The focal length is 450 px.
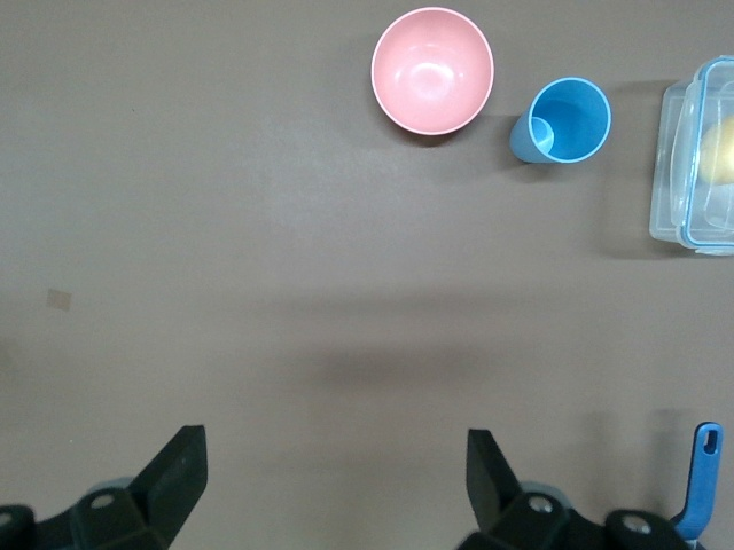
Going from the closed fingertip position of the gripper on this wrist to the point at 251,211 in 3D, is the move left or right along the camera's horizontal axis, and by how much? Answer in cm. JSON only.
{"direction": "left", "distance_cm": 13.8}

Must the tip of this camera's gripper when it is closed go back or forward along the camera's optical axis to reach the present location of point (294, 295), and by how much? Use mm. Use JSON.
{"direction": "forward", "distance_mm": 409}

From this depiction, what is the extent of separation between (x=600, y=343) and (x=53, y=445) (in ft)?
2.451

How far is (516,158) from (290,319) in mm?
351

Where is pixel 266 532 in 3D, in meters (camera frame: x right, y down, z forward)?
(-0.144, 0.356, 0.613)

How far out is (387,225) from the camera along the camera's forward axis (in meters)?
0.562

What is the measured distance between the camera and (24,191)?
555 millimetres

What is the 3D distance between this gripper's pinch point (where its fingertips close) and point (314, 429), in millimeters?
459

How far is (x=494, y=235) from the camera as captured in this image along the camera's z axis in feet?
1.852

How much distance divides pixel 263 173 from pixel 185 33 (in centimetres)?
19.0

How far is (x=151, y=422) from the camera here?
23.34 inches

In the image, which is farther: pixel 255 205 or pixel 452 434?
pixel 452 434

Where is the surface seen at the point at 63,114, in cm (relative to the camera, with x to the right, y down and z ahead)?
(-37.9, -20.2, 54.4)

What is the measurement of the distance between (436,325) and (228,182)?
0.321 meters

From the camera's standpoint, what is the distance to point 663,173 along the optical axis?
541 mm

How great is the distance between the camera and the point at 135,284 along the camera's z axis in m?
0.570

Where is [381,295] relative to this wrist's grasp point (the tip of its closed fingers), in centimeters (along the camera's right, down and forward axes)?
(2.5, -3.6, 40.9)

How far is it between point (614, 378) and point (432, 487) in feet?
0.935

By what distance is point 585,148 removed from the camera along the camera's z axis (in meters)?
0.472

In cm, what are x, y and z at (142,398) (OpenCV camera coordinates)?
(-30.3, 16.2, 58.9)

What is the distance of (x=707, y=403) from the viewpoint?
59.3 cm

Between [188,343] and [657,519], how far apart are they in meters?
0.571

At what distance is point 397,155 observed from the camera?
552 millimetres
